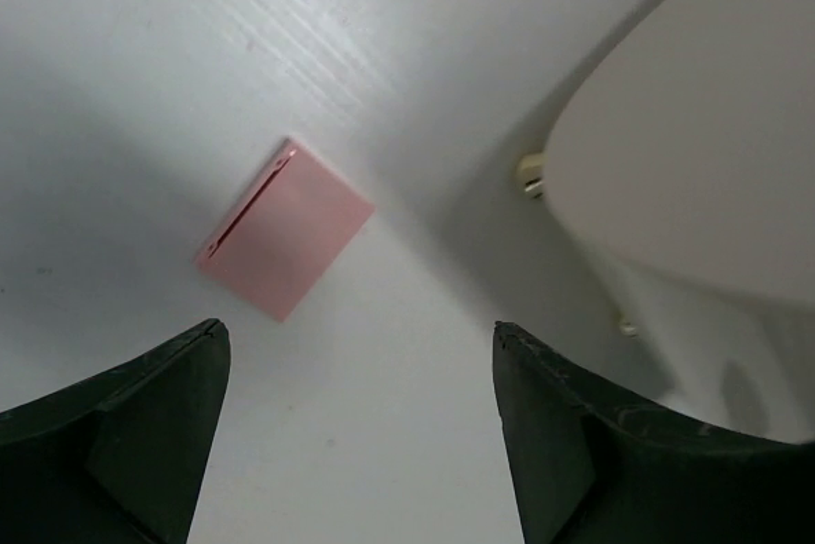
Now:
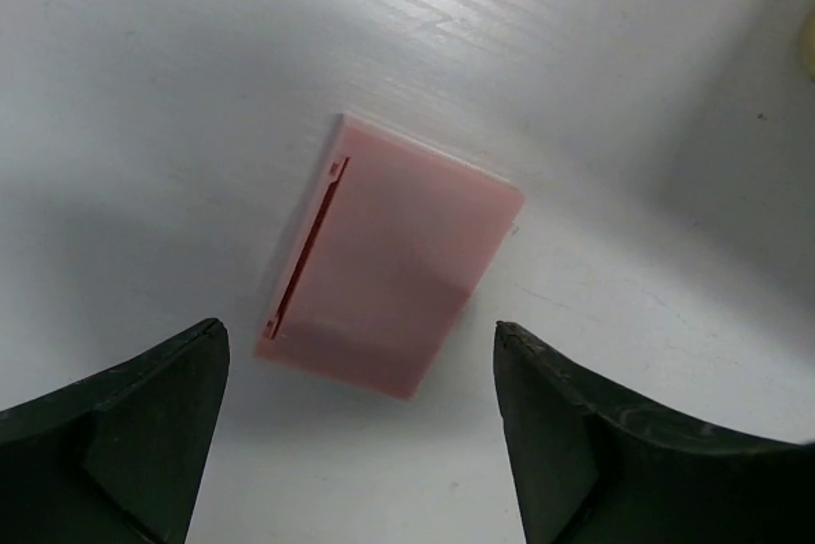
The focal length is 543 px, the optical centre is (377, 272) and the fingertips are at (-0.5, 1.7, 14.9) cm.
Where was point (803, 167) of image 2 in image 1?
[513, 237]
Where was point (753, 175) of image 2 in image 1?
[489, 234]
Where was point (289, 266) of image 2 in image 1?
[232, 216]
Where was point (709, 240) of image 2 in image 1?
[465, 268]
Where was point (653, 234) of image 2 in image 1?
[436, 255]
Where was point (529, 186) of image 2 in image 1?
[378, 206]
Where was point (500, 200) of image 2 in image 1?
[360, 209]
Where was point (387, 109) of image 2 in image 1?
[314, 141]
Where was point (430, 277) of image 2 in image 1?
[311, 245]
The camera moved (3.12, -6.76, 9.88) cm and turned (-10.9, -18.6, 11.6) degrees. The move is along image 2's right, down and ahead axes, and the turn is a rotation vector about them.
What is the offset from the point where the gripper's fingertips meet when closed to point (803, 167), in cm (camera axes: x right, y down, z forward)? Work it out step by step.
Match in image 1: (513, 237)
Lens distortion: small
Corrected for the turn = (513, 237) rotated by (10.9, 18.6, -11.6) degrees = (710, 64)
Shift in y = 64 - 167 = -103 px
Pixels from centre = 64 - 272 = -208 px
Depth = (focal length × move down - pixels from centre × move ahead) / shift = (543 × (-6.76) - (-208) × 9.88) / (-103) = (-3670.68 - (-2055.04)) / (-103) = -1615.64 / (-103) = 15.7 cm
Right of the camera ≈ 12.5 cm
Down from the camera ≈ -3.1 cm
From the fingertips = (right, down, depth) - fingertips = (12.5, -3.1, 15.7) - (-0.5, 1.7, 14.9) = (13.0, -4.8, 0.8) cm
Between the fingers? no
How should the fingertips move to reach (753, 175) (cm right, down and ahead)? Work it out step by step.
Match in image 1: (489, 234)
Lens distortion: small
Corrected for the turn = (489, 234) rotated by (10.9, 18.6, -11.6) degrees = (678, 69)
Shift in y = 69 - 175 = -106 px
Pixels from centre = 69 - 272 = -203 px
Depth = (focal length × move down - pixels from centre × move ahead) / shift = (543 × (-6.76) - (-203) × 9.88) / (-106) = (-3670.68 - (-2005.64)) / (-106) = -1665.04 / (-106) = 15.7 cm
Right of the camera = (x - centre x) × depth / focal length = (753 - 377) × 15.7 / 543 = 10.9 cm
Down from the camera = (y - centre y) × depth / focal length = (175 - 272) × 15.7 / 543 = -2.8 cm
From the fingertips = (right, down, depth) - fingertips = (10.9, -2.8, 15.7) - (-0.5, 1.7, 14.9) = (11.4, -4.5, 0.8) cm
Between the fingers? no
